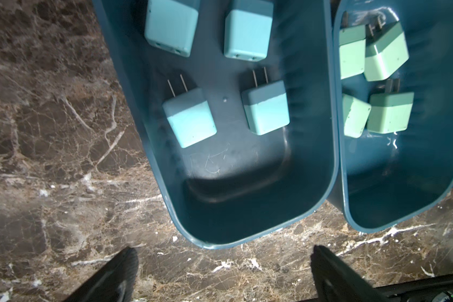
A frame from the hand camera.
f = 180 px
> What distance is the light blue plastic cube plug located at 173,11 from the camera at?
14.9 cm
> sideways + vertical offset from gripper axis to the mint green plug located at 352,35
right: 13.6 cm / up: 10.5 cm
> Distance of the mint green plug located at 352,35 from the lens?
18.8 cm
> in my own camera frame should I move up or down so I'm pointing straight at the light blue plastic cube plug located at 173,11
up
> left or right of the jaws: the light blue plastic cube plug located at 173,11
left
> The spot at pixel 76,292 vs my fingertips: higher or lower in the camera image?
lower
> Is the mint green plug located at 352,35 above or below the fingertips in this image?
above
